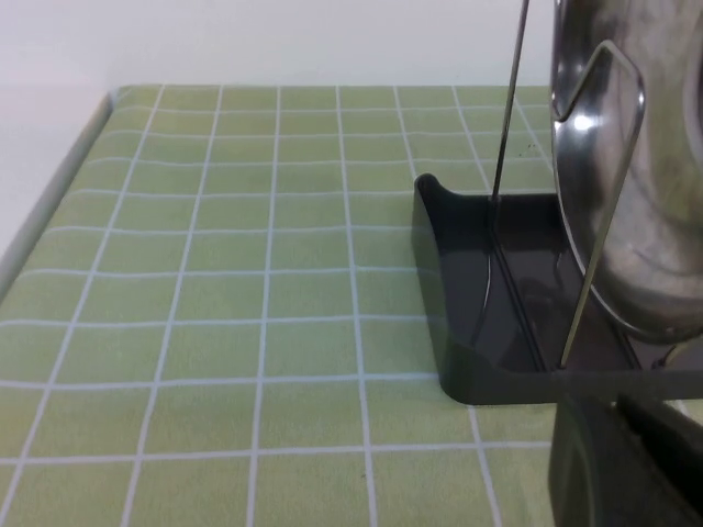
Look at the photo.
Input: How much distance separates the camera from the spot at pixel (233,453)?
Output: 11.7 inches, roughly.
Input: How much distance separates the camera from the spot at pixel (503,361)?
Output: 13.6 inches, roughly.
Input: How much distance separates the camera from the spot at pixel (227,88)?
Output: 23.8 inches, roughly.
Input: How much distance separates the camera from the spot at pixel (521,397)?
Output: 12.5 inches, roughly.
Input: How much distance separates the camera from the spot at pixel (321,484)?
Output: 11.2 inches, roughly.
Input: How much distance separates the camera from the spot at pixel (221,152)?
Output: 20.2 inches, roughly.
